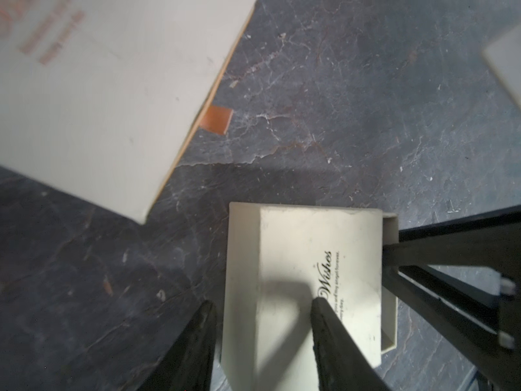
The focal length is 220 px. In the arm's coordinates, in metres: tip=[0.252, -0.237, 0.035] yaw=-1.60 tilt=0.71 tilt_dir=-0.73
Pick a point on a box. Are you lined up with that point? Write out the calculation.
Box: at (301, 253)
Where the gripper would land if lowered vertically: (261, 313)
Error right in the image ≈ 0.013 m
Error up in the image ≈ 0.024 m
Image right, in the arm's axes = (cos(yaw), sin(yaw)) = (cos(-1.60), sin(-1.60)) = (-0.029, -1.000)
Image up, in the arm's axes = (-sin(yaw), cos(yaw)) = (1.000, -0.029)
Move = error right × image right + error up × image up = 0.013 × (-0.029, -1.000) + 0.024 × (1.000, -0.029) = (0.024, -0.014) m
Target = tip + move = (0.252, -0.237) + (0.024, -0.014) = (0.276, -0.251) m
Length of the move = √(0.024² + (-0.014)²) = 0.028 m
Lined up (within 0.02 m)? 0.028 ≥ 0.02, so no
